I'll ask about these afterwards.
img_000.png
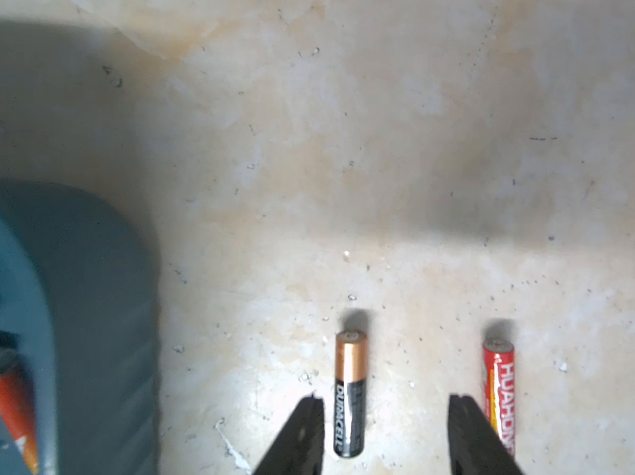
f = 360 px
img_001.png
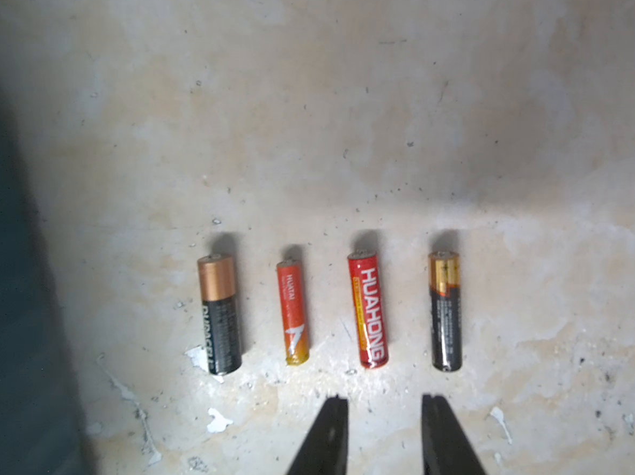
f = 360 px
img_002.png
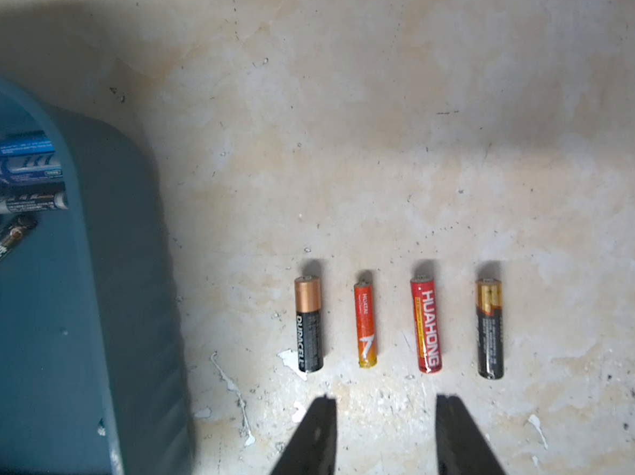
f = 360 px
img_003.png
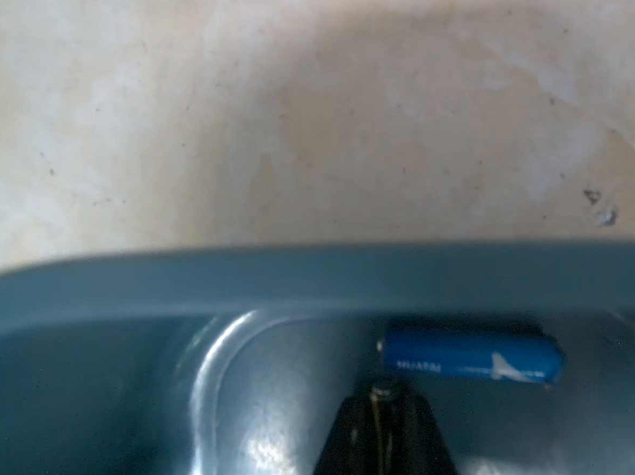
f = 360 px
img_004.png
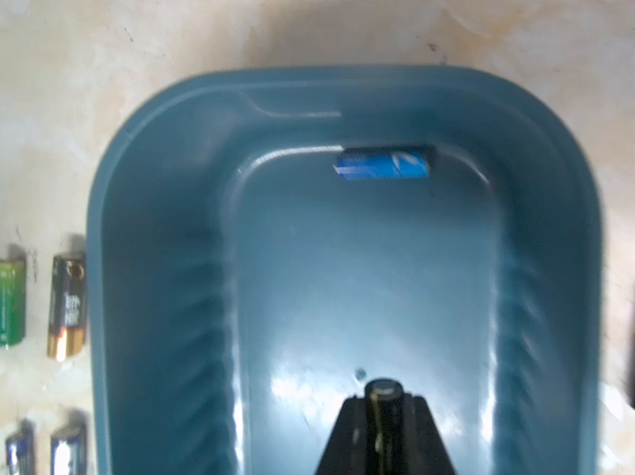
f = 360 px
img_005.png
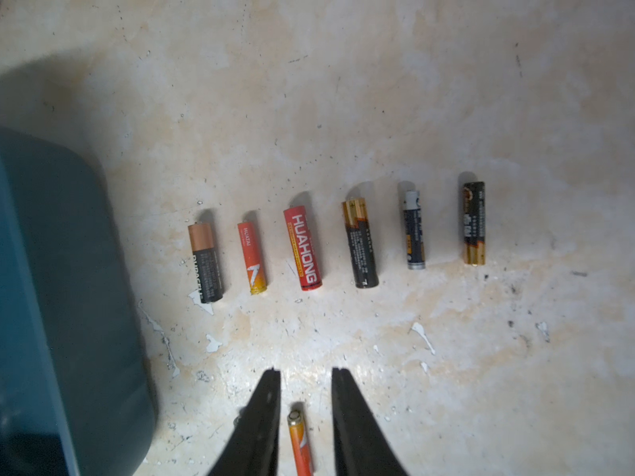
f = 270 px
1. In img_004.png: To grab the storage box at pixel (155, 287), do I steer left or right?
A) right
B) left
B
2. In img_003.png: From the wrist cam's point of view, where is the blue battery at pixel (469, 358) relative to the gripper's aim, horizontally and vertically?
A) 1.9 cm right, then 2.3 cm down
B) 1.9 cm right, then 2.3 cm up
B
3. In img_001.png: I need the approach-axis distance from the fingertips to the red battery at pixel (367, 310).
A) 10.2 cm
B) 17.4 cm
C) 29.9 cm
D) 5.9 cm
D
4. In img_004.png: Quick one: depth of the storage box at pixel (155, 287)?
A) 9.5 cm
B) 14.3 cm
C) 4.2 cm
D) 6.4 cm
B
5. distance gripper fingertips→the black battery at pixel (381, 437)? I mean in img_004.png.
1.3 cm
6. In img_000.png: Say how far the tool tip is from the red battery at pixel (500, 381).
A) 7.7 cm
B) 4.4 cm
A
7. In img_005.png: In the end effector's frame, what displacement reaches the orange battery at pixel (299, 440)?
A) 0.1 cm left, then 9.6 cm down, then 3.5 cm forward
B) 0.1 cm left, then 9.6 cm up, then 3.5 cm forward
A
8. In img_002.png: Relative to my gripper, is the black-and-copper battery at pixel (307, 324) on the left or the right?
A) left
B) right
A
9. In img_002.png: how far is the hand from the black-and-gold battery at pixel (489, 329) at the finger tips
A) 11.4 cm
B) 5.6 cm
A
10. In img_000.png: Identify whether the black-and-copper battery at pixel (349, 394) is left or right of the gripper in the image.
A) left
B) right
A
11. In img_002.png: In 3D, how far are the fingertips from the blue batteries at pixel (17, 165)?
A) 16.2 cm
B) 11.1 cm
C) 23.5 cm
C
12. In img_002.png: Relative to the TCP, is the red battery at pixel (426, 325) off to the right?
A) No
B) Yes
B
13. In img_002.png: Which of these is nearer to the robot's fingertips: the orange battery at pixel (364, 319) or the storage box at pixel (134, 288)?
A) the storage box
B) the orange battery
B
